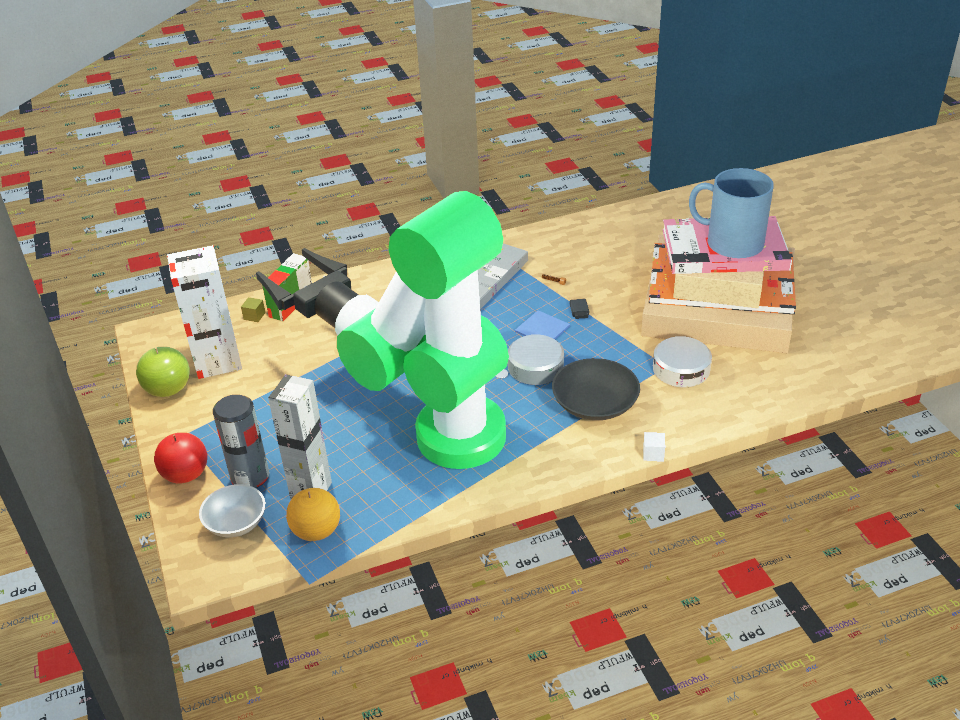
depth of the box at (289, 280)
=> 1.7 meters
Tell me which of the tile at (542, 325) and the bowl at (232, 510) sits nearer to the lens.
=> the bowl
I need to know if point (758, 114) is closer than 7 meters to the camera.
=> yes
